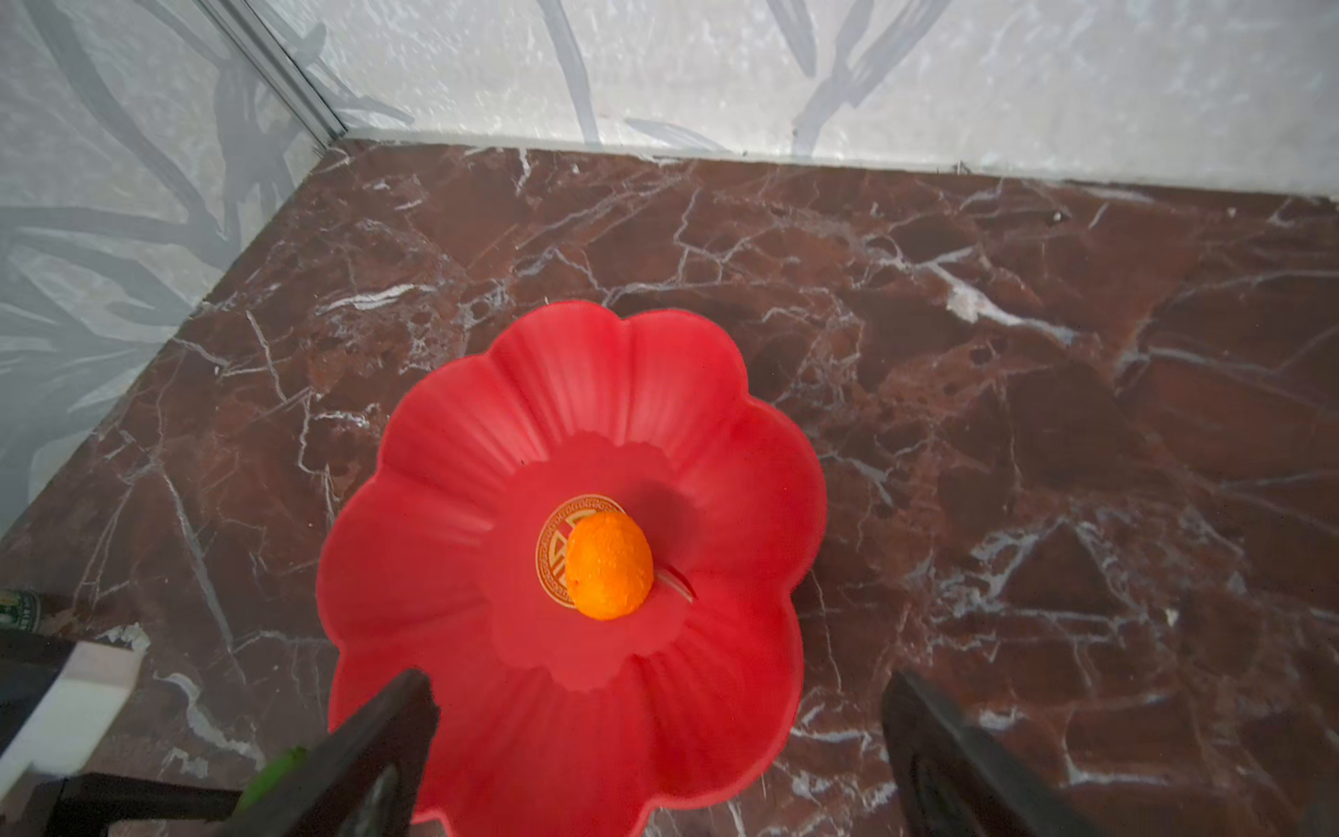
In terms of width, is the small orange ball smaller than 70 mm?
yes

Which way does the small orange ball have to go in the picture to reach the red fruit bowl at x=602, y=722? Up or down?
down

